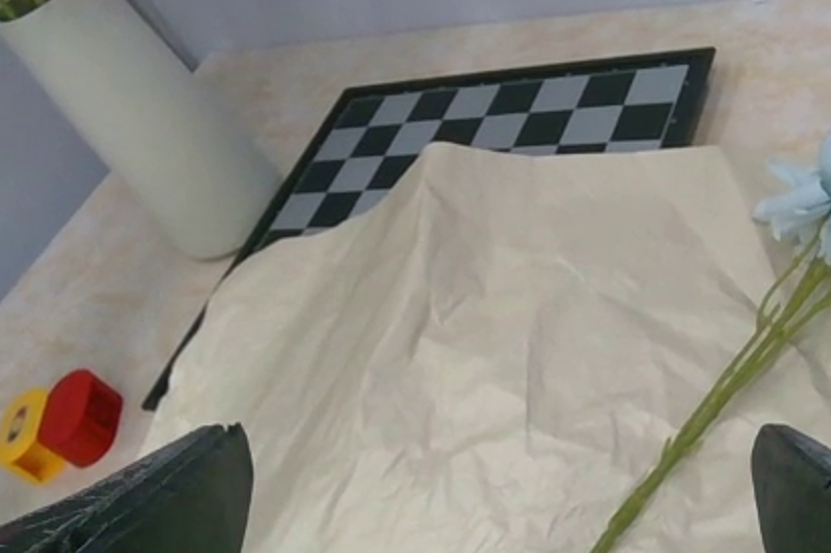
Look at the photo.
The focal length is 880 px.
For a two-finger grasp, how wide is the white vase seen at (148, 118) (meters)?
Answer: My estimate is 0.083 m.
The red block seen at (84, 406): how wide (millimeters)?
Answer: Around 54 mm, I'd say.
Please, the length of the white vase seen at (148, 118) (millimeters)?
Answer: around 201 mm
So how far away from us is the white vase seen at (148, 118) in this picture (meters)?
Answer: 0.592 m.
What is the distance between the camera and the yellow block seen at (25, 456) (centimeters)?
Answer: It's 58.0 cm away.
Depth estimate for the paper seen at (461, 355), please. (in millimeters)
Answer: Around 461 mm.
